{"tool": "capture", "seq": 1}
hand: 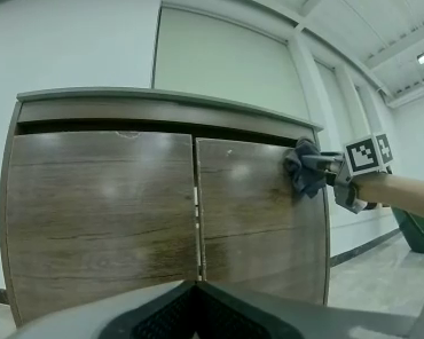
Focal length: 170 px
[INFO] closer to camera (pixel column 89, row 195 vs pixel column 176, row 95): pixel column 89, row 195
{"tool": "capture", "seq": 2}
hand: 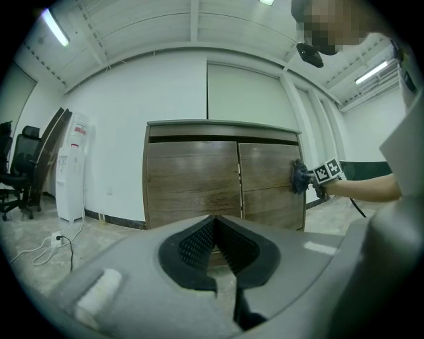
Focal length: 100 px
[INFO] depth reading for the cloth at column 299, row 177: 37.9 cm
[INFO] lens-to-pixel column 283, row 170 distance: 40.9 cm
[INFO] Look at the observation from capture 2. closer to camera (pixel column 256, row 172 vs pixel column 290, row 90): pixel column 256, row 172
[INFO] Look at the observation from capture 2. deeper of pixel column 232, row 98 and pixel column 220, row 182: pixel column 232, row 98
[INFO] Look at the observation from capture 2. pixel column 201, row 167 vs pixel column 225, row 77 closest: pixel column 201, row 167
